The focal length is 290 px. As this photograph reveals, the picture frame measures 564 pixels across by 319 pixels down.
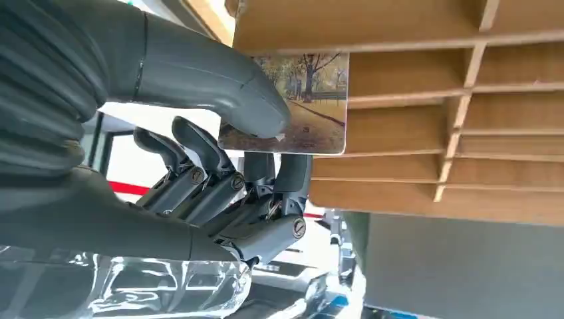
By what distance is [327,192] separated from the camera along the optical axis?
233 mm

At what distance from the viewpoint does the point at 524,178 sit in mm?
169

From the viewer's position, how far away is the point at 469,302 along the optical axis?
27.0 centimetres

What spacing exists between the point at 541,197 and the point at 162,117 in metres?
0.468

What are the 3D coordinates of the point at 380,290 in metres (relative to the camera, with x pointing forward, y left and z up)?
(0.302, -0.104, -0.137)

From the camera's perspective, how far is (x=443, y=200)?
0.668 ft

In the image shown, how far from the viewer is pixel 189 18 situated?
8.10 inches

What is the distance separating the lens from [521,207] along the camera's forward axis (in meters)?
0.188

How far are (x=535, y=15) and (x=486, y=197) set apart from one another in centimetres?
13.3

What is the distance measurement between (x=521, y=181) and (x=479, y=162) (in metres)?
0.024

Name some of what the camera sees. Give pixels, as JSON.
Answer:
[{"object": "picture card", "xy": [303, 109]}]

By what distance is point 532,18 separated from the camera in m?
0.098

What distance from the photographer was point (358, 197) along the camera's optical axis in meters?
0.225

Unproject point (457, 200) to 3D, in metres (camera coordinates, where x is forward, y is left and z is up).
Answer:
(0.201, -0.123, -0.027)
